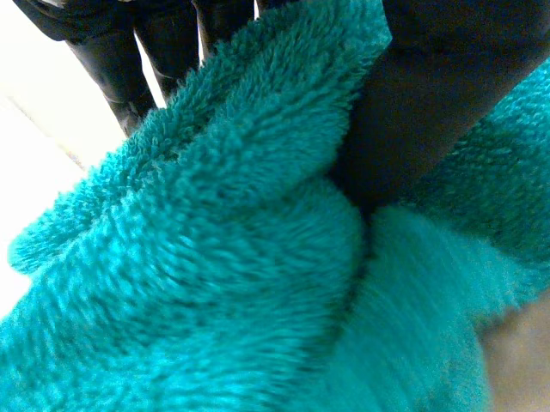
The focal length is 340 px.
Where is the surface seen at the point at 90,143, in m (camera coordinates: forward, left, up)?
(0.464, 0.257, 0.090)

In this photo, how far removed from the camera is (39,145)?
0.444m

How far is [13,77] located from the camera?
0.439m

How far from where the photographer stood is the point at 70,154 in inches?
18.37

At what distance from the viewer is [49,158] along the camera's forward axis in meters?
0.443

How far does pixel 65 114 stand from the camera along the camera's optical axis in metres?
0.454

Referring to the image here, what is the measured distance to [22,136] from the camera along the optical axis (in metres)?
0.436

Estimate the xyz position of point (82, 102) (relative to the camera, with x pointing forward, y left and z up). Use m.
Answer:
(0.453, 0.262, 0.144)

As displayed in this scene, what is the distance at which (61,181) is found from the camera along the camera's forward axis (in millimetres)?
441

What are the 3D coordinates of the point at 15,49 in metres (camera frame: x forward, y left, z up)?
(0.433, 0.337, 0.207)

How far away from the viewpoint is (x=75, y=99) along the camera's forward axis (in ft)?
1.482

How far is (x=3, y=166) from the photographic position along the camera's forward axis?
417 mm
